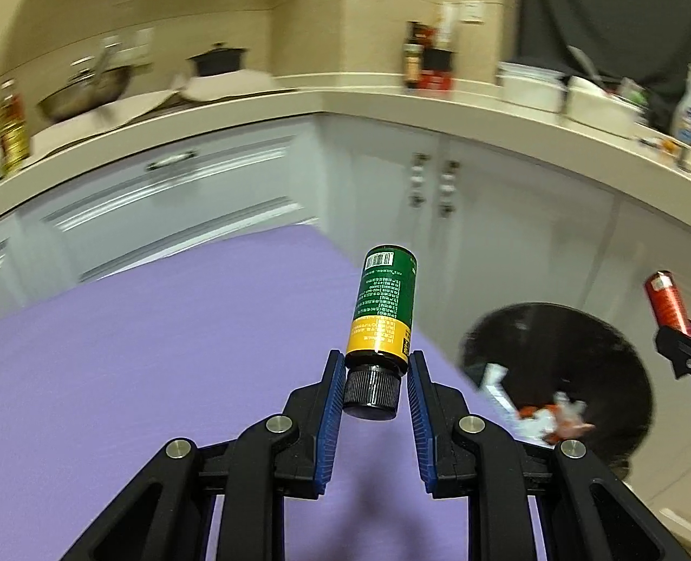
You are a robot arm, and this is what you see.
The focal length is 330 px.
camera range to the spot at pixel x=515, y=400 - 43.7cm.
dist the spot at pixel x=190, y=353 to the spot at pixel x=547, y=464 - 29.7cm.
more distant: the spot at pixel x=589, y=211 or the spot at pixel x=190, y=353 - The spot at pixel x=589, y=211.
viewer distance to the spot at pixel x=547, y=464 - 6.2cm.
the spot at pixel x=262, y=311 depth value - 33.4cm.
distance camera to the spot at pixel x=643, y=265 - 35.6cm.
